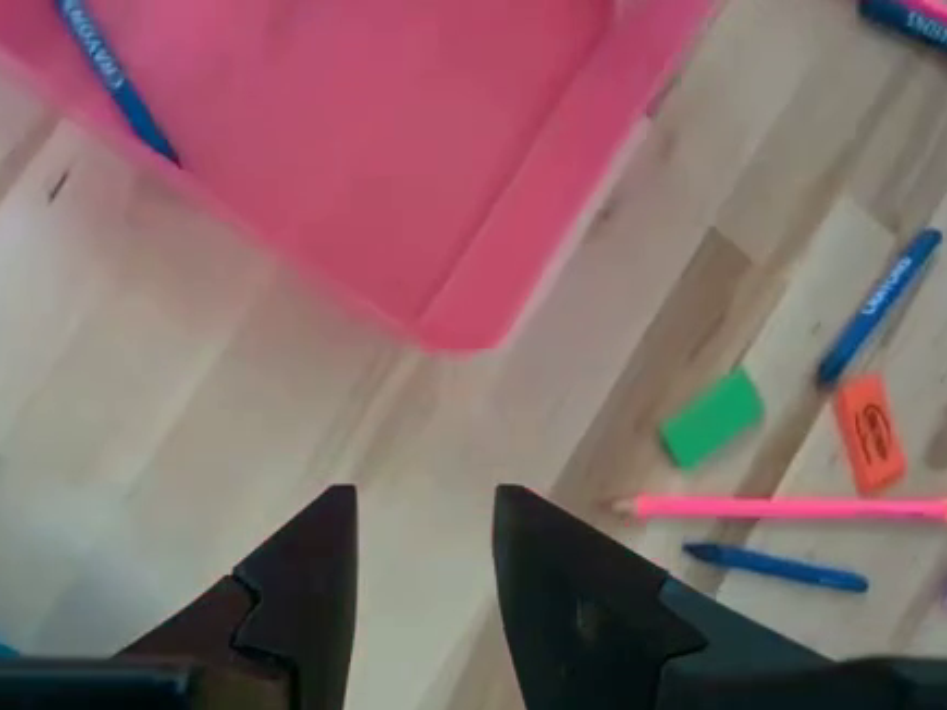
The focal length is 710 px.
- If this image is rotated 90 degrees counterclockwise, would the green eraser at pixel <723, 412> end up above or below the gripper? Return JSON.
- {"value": "above"}
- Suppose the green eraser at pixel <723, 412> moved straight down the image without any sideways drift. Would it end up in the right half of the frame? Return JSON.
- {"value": "yes"}
